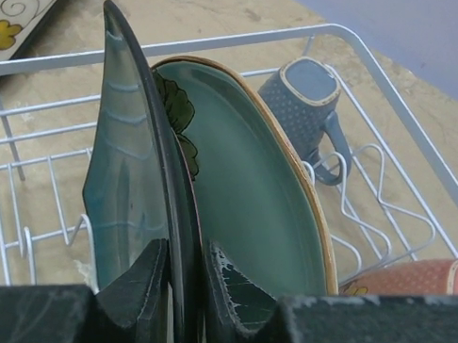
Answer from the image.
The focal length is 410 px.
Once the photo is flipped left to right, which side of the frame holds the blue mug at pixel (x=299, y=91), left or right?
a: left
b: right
a
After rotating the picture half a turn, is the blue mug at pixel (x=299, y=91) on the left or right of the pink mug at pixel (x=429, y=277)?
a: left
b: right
b
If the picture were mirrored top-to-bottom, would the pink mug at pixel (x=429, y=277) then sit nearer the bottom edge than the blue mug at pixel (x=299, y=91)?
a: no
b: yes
a
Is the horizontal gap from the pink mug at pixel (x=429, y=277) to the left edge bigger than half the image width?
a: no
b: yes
b
